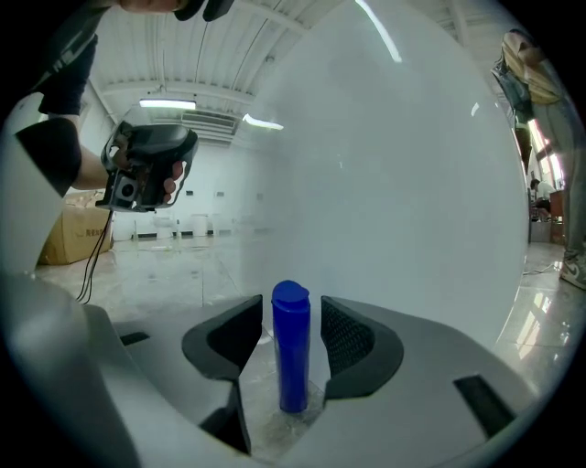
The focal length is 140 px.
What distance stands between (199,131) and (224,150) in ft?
2.972

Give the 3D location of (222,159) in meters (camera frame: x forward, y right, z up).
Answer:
(3.360, -1.974, 2.008)

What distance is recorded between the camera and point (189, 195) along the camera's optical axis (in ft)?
9.796

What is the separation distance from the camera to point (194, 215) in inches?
121.36

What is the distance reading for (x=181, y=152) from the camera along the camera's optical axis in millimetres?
121

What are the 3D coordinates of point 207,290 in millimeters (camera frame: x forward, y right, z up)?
(504, -360, -248)

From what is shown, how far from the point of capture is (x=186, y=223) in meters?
2.969

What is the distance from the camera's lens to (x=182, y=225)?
9.569 ft

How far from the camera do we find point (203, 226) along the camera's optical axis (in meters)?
2.852

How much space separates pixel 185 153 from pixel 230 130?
3.972 meters

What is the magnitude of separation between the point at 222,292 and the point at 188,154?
1.725ft

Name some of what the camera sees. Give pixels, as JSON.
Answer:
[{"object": "upright blue bottle", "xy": [291, 365]}]

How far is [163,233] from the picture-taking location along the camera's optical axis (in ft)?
8.686

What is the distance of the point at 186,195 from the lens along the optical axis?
2.932 m
